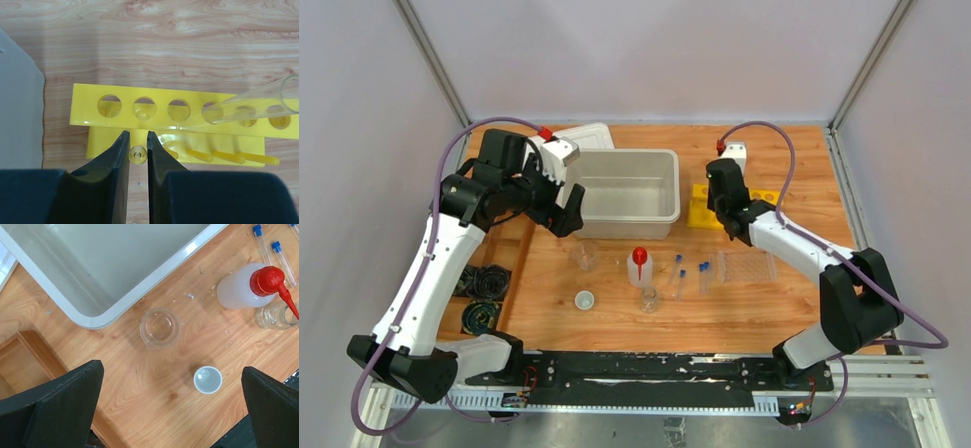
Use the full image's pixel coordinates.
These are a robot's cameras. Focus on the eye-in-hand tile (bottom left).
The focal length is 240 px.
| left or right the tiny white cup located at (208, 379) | right |
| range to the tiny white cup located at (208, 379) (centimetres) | 39.4 |
